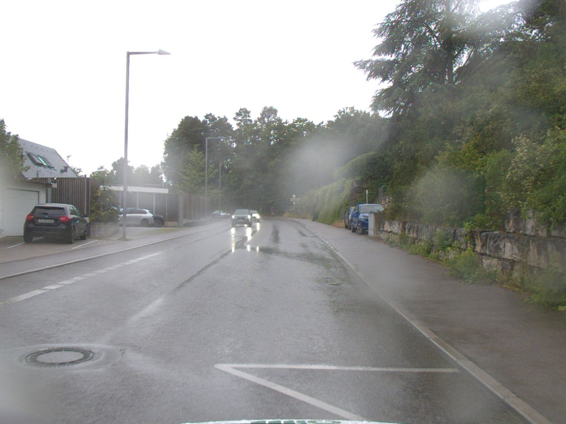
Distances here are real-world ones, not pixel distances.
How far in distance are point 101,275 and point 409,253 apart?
10217 mm

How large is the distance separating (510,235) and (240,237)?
4118 centimetres

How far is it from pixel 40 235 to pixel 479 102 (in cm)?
1695

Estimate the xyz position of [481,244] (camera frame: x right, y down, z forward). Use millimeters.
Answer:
(4510, 697, 13087)

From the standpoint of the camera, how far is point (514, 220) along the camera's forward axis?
1161 cm

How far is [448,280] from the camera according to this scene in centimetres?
1202

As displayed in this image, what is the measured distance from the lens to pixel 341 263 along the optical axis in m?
17.2

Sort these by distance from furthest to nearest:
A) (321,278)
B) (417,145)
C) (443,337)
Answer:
(417,145) > (321,278) > (443,337)

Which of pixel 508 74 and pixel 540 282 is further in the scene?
pixel 508 74

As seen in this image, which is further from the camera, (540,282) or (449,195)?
(449,195)

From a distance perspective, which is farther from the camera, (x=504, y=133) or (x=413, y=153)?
(x=413, y=153)

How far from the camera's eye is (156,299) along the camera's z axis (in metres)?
9.80

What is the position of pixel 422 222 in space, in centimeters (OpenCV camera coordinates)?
(512, 35, 2116)

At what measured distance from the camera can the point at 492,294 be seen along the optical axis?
1003cm

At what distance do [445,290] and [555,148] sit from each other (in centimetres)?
334

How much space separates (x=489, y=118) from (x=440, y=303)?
41.2ft

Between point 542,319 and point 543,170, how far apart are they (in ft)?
11.6

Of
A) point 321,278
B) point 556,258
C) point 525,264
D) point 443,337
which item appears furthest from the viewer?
point 321,278

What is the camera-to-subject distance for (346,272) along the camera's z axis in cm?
1456

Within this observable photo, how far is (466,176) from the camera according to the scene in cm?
1584

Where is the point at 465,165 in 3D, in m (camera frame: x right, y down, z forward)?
(4.94, -1.19, 15.61)

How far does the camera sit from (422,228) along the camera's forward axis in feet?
62.6

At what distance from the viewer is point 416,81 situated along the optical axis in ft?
87.7
